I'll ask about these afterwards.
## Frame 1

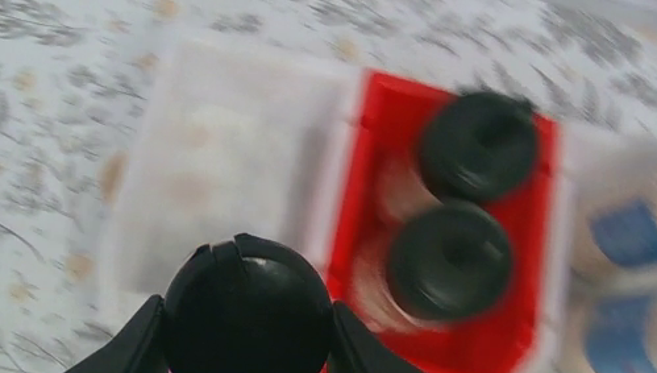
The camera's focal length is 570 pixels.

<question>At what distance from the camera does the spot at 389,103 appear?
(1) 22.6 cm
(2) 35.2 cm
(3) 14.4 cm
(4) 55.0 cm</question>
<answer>(2) 35.2 cm</answer>
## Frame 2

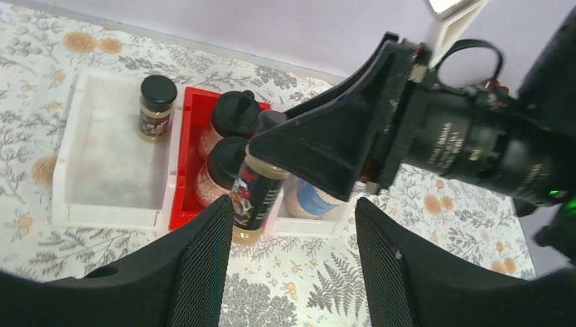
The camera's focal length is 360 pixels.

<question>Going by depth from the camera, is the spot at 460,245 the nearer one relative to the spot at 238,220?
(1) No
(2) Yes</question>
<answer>(1) No</answer>
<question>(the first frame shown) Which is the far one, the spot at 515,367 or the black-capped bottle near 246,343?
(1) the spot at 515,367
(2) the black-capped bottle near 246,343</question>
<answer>(1) the spot at 515,367</answer>
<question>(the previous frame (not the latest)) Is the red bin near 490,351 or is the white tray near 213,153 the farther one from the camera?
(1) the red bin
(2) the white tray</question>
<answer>(2) the white tray</answer>
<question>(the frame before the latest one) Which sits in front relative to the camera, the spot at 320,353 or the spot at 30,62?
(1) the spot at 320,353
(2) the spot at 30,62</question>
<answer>(1) the spot at 320,353</answer>
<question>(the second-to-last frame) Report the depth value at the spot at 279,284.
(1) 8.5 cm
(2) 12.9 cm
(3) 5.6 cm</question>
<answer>(2) 12.9 cm</answer>
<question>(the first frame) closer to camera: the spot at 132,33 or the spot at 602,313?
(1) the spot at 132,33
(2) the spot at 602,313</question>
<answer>(2) the spot at 602,313</answer>
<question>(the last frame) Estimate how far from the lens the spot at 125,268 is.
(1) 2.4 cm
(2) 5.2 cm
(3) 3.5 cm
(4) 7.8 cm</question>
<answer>(4) 7.8 cm</answer>
